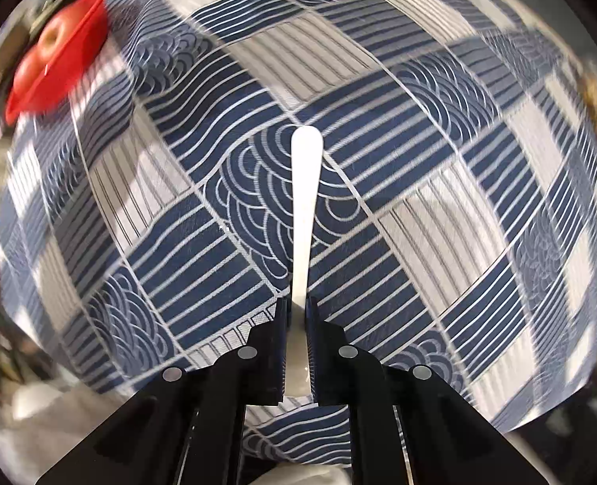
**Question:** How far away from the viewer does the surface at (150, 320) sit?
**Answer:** roughly 11.3 cm

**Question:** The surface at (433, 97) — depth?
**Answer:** roughly 10.9 cm

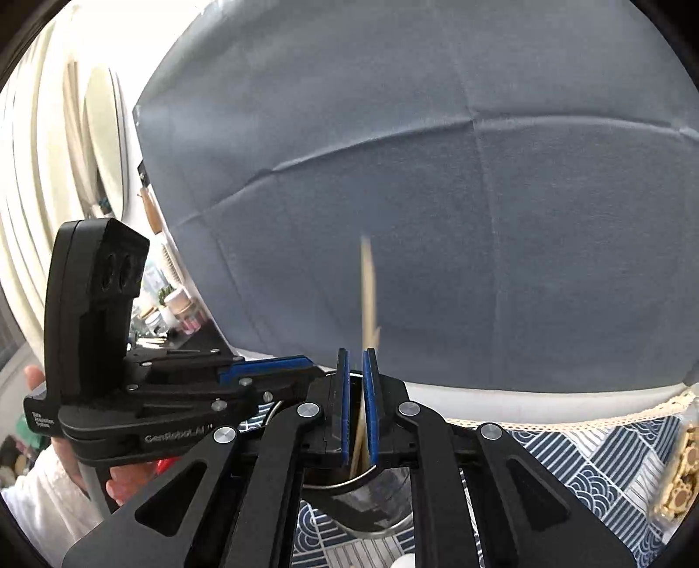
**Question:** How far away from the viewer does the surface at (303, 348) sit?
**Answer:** roughly 43.4 cm

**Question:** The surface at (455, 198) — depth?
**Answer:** roughly 19.7 cm

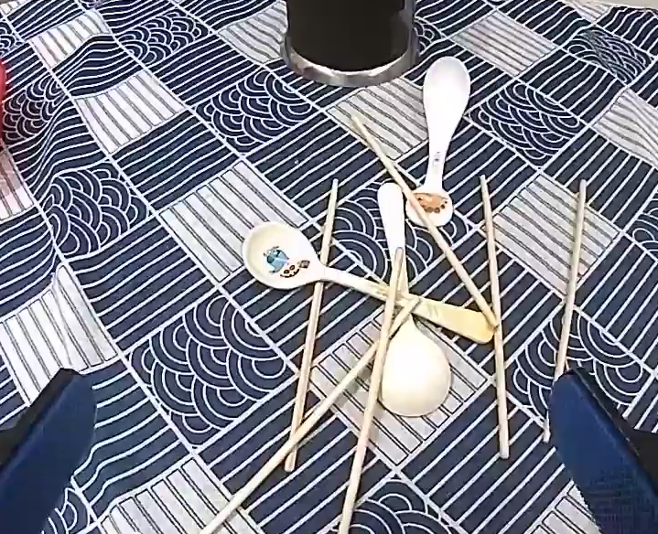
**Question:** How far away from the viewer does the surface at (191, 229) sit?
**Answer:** roughly 35.8 cm

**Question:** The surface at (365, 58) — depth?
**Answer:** roughly 41.0 cm

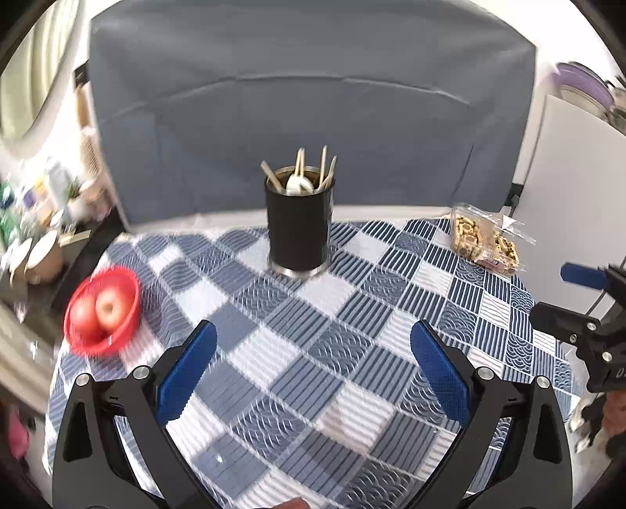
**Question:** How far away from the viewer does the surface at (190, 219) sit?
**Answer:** roughly 54.6 cm

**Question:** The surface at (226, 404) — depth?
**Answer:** roughly 24.4 cm

